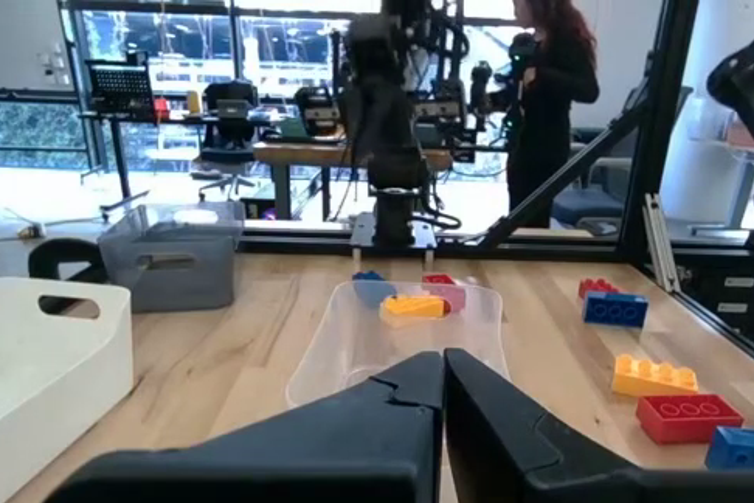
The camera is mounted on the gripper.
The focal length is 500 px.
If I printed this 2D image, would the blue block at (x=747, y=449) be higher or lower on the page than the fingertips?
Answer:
lower
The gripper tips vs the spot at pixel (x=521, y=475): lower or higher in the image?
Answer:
higher
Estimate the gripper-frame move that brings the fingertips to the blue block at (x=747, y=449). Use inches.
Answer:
8.9 to the right; 6.4 down; 7.1 forward
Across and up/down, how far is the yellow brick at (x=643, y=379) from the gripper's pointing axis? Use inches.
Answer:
8.0 to the right; 6.7 down
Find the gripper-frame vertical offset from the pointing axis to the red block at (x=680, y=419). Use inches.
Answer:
6.6 down
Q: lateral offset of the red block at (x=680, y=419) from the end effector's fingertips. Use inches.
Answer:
8.0 to the right
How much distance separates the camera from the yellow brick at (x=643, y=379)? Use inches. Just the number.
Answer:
17.0
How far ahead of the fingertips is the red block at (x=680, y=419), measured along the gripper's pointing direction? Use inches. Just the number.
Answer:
8.7
